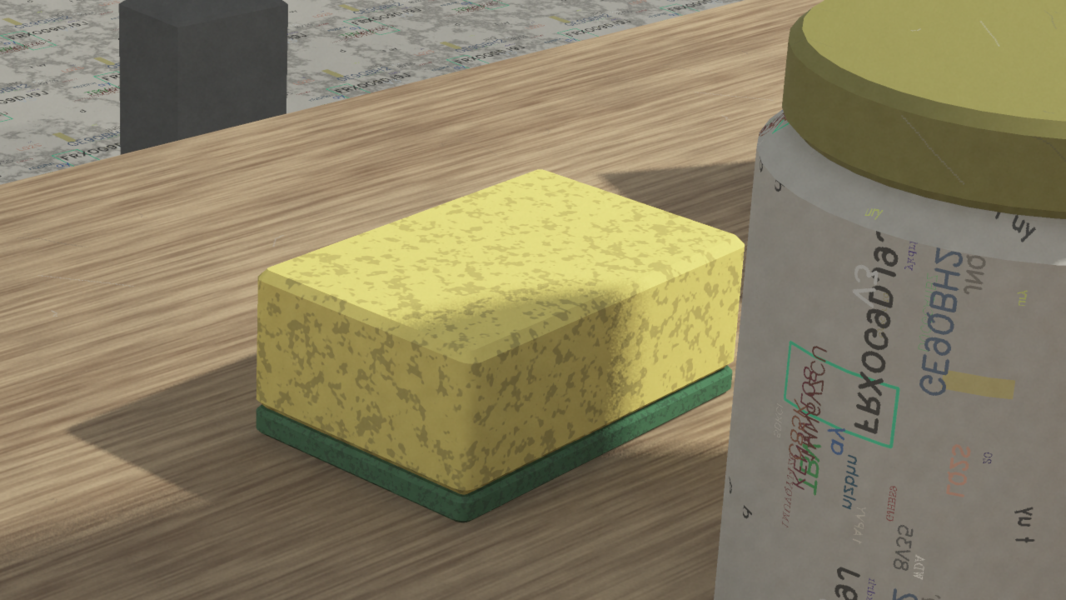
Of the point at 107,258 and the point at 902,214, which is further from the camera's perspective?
the point at 107,258

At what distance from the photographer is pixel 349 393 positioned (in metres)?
0.533

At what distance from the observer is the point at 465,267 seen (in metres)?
0.550

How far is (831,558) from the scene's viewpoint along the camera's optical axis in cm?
39.9

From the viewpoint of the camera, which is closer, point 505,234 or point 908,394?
point 908,394

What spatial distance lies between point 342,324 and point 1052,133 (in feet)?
0.662

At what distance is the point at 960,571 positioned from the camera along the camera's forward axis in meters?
0.389

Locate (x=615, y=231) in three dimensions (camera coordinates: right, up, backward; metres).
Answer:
(0.019, 0.015, -0.574)

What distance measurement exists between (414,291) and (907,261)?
0.180 meters

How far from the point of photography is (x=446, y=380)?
0.513 meters

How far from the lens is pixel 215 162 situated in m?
0.710

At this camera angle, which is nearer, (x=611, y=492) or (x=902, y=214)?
(x=902, y=214)

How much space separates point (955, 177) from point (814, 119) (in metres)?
0.027

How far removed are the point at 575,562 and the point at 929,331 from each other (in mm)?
151

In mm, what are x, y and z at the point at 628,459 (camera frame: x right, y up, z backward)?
(21, -35, -555)

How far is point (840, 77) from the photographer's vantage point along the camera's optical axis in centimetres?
38.1

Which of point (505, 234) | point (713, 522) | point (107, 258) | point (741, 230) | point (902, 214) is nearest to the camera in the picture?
point (902, 214)

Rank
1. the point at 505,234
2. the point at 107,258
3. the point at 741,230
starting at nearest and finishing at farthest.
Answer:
the point at 505,234 < the point at 107,258 < the point at 741,230

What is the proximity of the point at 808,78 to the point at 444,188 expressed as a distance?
0.320 m

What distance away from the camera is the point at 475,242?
56.3cm

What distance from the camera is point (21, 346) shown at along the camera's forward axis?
0.591 metres

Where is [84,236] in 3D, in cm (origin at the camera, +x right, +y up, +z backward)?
(-11.5, 1.6, -65.5)

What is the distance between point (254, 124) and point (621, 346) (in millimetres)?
226
